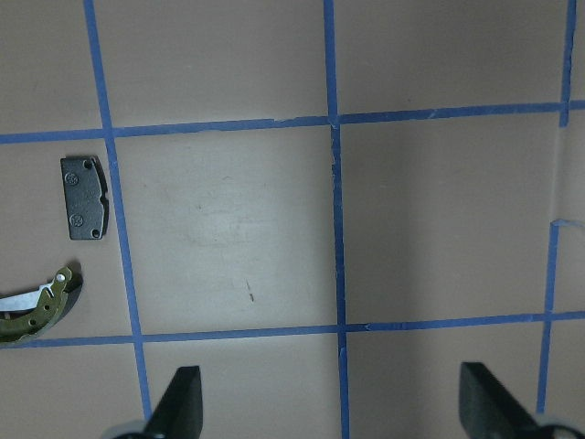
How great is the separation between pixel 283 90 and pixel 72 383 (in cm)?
42.6

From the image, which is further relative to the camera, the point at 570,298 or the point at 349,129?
the point at 570,298

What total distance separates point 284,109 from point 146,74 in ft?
0.479

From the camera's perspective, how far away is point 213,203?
46.5 cm

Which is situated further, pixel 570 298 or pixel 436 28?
pixel 570 298

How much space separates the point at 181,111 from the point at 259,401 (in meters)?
0.351

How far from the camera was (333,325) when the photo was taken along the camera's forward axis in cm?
49.5

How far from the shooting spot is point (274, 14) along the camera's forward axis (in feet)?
1.392

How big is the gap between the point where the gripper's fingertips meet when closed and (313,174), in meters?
0.317

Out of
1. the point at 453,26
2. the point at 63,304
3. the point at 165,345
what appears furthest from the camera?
the point at 165,345

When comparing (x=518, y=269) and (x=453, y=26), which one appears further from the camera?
(x=518, y=269)

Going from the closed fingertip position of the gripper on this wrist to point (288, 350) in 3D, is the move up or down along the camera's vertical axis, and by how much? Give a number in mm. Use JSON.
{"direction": "down", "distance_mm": 96}

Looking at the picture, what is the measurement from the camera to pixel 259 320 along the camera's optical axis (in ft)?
1.622

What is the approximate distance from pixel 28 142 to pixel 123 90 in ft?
0.389

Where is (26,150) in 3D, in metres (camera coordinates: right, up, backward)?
(-0.287, 0.076, -0.452)

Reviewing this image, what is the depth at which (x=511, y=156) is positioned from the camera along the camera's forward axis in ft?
1.491

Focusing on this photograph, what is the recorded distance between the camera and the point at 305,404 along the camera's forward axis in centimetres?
51.7

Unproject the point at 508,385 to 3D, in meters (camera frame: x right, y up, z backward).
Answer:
(0.259, -0.199, -0.513)

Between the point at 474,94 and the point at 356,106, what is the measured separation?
123 mm

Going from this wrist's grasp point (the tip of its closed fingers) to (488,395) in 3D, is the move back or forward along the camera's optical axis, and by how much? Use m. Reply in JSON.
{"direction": "back", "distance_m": 0.037}

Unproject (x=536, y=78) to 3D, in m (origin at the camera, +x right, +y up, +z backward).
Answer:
(0.250, 0.148, -0.438)

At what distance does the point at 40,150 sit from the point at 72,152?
3.4 centimetres

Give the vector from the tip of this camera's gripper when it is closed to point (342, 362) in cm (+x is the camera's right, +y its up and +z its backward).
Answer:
(4.4, -11.1, -34.5)

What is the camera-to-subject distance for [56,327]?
0.496m

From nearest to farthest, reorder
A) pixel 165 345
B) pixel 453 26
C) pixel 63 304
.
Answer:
pixel 453 26 < pixel 63 304 < pixel 165 345

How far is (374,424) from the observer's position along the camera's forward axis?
524mm

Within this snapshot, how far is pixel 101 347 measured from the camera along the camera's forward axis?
501 mm
